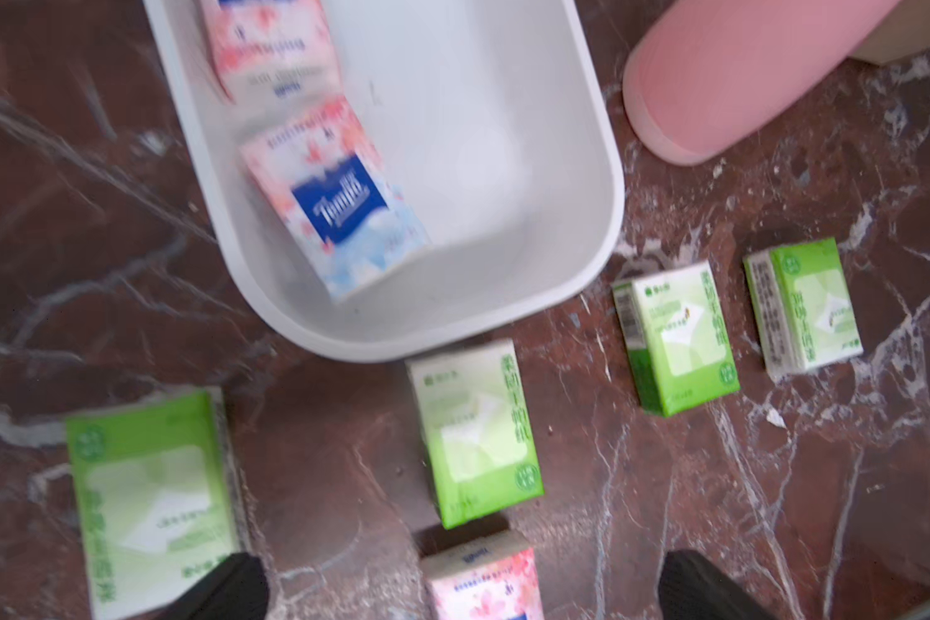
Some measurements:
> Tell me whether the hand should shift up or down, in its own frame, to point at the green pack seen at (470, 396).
In the gripper's own frame, pointing straight at the green pack seen at (470, 396) requires the gripper to move down.
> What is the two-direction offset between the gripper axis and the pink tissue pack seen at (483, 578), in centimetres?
Aligning the claw with the pink tissue pack seen at (483, 578) in the gripper frame takes 1.0 centimetres right and 9.4 centimetres down.
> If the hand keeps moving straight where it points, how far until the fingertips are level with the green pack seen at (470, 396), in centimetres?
Around 10.2 centimetres to go.
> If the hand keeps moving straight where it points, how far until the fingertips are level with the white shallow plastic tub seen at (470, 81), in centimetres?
Around 20.9 centimetres to go.
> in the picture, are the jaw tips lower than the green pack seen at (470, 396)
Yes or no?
Yes.
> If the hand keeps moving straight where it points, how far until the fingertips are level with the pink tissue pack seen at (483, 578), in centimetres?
Around 6.4 centimetres to go.
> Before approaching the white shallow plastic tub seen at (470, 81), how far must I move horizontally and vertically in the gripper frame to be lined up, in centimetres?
The gripper should go 0.5 centimetres right and 10.1 centimetres up.
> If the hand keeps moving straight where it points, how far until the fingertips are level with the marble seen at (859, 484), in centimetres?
Around 15.7 centimetres to go.
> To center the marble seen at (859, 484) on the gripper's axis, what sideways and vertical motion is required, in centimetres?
To center the marble seen at (859, 484) on the tool axis, the gripper moves 28.3 centimetres right and 13.5 centimetres down.
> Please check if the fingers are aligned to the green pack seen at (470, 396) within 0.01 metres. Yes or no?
no
